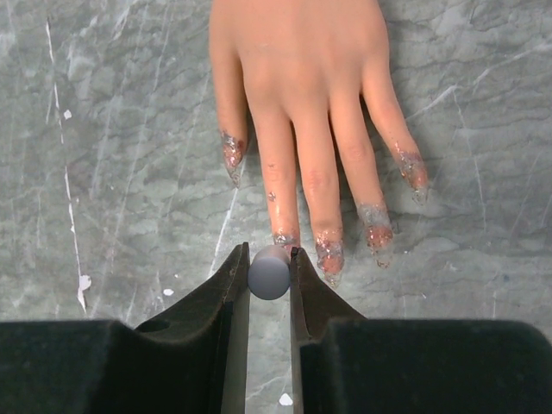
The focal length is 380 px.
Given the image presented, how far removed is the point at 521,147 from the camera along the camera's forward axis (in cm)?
16.4

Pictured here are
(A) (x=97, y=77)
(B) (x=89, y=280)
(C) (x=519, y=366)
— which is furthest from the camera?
(B) (x=89, y=280)

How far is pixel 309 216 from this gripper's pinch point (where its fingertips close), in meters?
0.065

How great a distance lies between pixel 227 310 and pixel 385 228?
111mm

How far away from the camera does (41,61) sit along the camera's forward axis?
0.263 meters

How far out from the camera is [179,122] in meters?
0.230

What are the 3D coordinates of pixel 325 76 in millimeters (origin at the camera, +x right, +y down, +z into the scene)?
(22, -57, 163)

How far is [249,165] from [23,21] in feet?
0.645

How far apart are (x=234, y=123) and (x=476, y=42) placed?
0.119m

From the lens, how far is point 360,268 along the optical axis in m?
0.205

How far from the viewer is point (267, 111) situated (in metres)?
0.178

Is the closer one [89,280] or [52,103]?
[52,103]

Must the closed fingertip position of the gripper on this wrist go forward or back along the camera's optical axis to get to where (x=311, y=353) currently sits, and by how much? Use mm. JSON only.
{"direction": "back", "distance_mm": 105}

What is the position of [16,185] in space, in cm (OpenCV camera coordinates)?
(-20.7, -1.7, 30.1)

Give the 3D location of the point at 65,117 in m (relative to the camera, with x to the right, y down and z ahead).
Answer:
(-0.149, -0.063, 0.266)

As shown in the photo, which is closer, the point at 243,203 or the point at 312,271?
the point at 312,271

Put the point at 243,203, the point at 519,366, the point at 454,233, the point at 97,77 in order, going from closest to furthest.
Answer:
the point at 519,366, the point at 454,233, the point at 243,203, the point at 97,77

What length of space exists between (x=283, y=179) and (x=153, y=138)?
103mm

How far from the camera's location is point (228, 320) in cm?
8.6

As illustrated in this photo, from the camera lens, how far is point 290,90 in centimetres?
16.7

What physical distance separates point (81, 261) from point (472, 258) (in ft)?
0.885

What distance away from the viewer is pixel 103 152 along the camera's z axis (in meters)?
0.258

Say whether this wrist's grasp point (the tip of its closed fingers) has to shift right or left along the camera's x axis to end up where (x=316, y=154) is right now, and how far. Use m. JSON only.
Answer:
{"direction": "right", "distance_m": 0.021}

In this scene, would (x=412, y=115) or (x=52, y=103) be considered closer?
(x=412, y=115)

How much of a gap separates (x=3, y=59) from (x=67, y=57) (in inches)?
2.55

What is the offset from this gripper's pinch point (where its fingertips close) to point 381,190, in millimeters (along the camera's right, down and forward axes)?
(53, -26, 31)

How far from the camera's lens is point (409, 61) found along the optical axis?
17.4 centimetres
